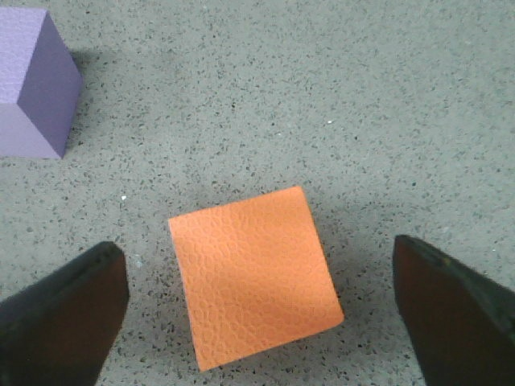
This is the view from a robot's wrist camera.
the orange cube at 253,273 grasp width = 57 mm
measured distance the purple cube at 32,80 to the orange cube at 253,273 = 145 mm
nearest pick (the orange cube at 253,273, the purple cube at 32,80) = The orange cube
